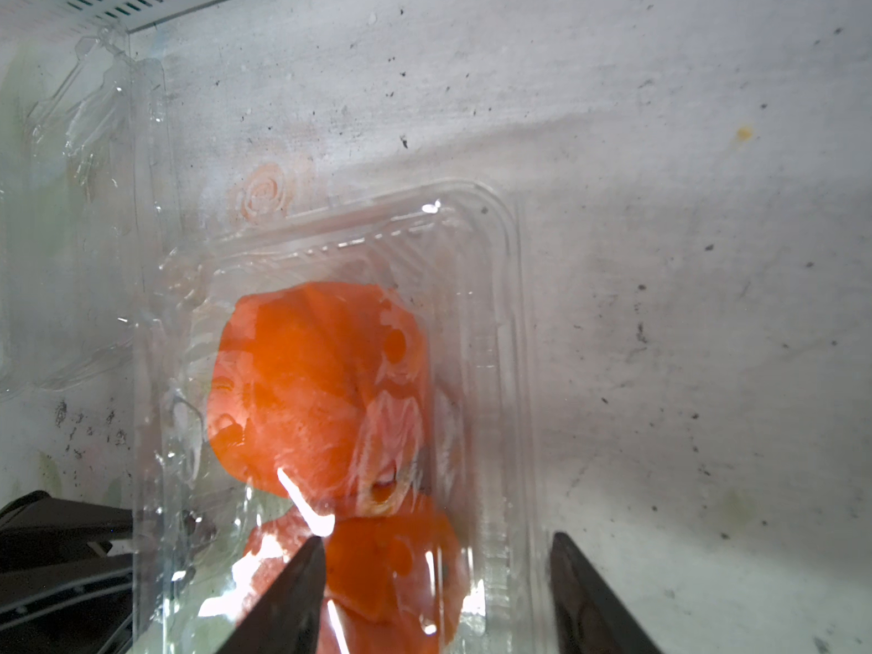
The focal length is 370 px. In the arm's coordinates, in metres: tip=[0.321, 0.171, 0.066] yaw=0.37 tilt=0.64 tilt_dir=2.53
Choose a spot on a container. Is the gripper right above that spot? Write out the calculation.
Container: pixel (476, 467)
Spot straight below the gripper: (494, 481)
Gap right in the image ~ -0.008 m
Gap up in the image ~ 0.004 m
Image right, in the arm's axes = (cos(yaw), sin(yaw)) = (cos(0.37), sin(0.37)) = (0.932, 0.362)
Image up, in the arm's axes = (-sin(yaw), cos(yaw)) = (-0.362, 0.932)
Move = gap right * image right + gap up * image up = -0.008 * (0.932, 0.362) + 0.004 * (-0.362, 0.932) = (-0.009, 0.001) m
New position = tip + move = (0.321, 0.171) + (-0.009, 0.001) = (0.312, 0.172) m
Distance to move = sqrt((-0.009)**2 + 0.001**2) = 0.009 m
Lined up (within 0.02 m)? 0.009 < 0.02, so yes
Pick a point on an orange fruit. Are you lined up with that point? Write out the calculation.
Orange fruit: pixel (321, 373)
Spot straight below the gripper: (494, 481)
Gap right in the image ~ -0.040 m
Gap up in the image ~ 0.041 m
Image right, in the arm's axes = (cos(yaw), sin(yaw)) = (cos(0.37), sin(0.37)) = (0.932, 0.362)
Image up, in the arm's axes = (-sin(yaw), cos(yaw)) = (-0.362, 0.932)
Move = gap right * image right + gap up * image up = -0.040 * (0.932, 0.362) + 0.041 * (-0.362, 0.932) = (-0.052, 0.024) m
New position = tip + move = (0.321, 0.171) + (-0.052, 0.024) = (0.269, 0.195) m
Distance to move = sqrt((-0.052)**2 + 0.024**2) = 0.057 m
Lined up (within 0.02 m)? 0.057 >= 0.02, so no
